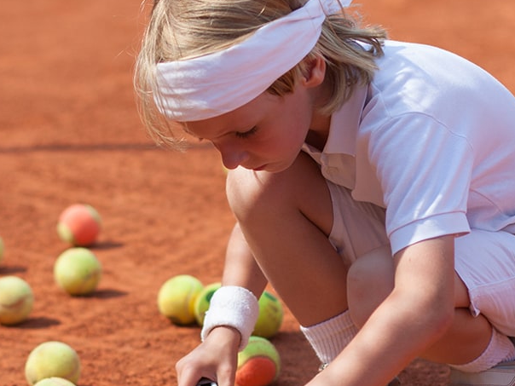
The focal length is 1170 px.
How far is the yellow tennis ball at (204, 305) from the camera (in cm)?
327.1
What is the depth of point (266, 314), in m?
3.289
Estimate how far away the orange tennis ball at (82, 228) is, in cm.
406.6
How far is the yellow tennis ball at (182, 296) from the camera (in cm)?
338.7
